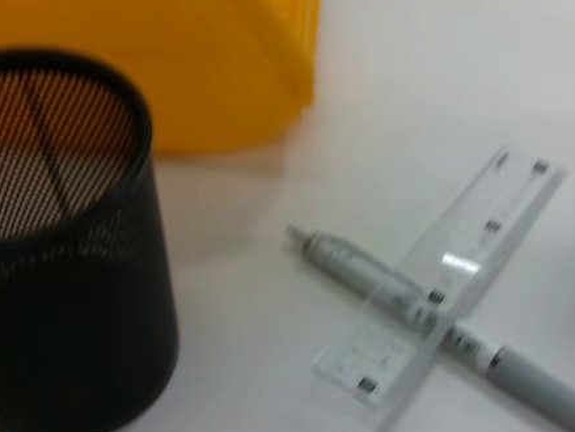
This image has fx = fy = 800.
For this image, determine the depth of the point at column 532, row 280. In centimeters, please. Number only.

31.4

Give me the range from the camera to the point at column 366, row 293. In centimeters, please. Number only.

30.3

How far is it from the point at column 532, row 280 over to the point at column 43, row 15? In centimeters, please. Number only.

21.2

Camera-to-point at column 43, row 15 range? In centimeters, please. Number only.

30.0

